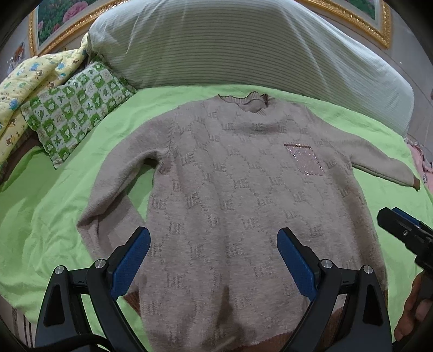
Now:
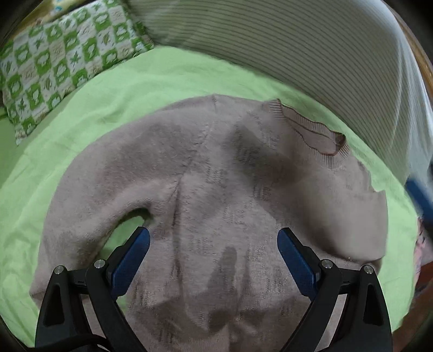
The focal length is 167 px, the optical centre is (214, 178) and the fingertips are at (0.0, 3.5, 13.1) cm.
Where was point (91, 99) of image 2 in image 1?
[108, 128]
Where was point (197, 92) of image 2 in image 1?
[171, 107]
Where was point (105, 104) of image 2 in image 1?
[119, 127]
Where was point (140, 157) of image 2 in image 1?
[146, 139]
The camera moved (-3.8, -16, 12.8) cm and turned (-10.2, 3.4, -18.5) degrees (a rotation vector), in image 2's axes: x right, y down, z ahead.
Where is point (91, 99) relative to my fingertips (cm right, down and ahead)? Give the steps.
Same point in image 1: (108, 128)
Lens distortion: too large to triangulate
Estimated depth ≈ 19.2 cm
Right of the camera ≈ -20.1 cm
Down from the camera ≈ -12.9 cm
Offset = (right, down, depth) - fingertips = (-20.1, -12.9, 19.2) - (0.0, 3.5, 13.1) = (-20.1, -16.4, 6.1) cm
Between the fingers? no
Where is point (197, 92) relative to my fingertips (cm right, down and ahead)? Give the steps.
Same point in image 1: (171, 107)
Lens distortion: too large to triangulate
Estimated depth ≈ 24.3 cm
Right of the camera ≈ -2.8 cm
Down from the camera ≈ -13.9 cm
Offset = (right, down, depth) - fingertips = (-2.8, -13.9, 24.3) - (0.0, 3.5, 13.1) = (-2.8, -17.4, 11.2) cm
Between the fingers? no
